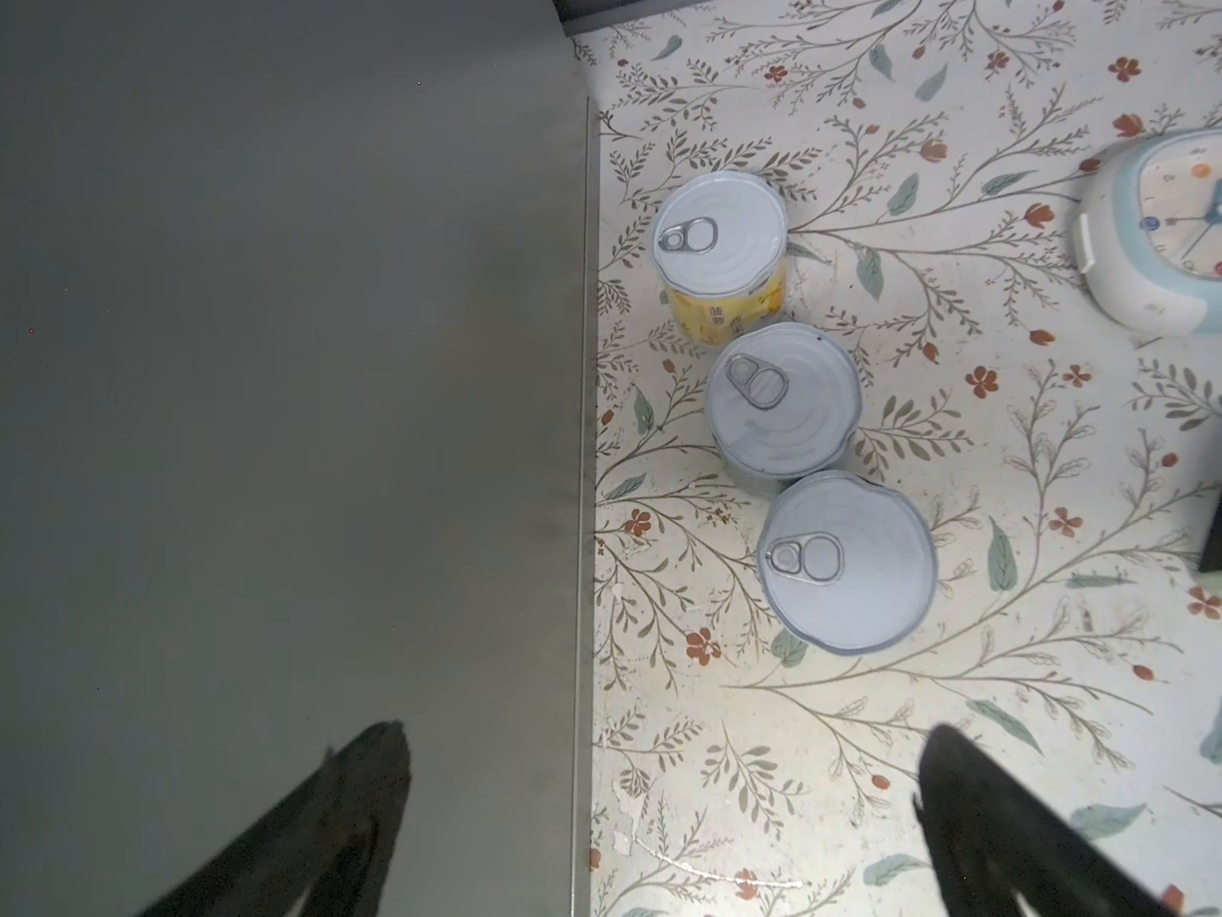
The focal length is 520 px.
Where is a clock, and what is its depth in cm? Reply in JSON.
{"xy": [1212, 219], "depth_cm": 25.8}
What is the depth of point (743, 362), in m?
0.263
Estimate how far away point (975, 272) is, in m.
0.310
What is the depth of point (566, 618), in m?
0.282
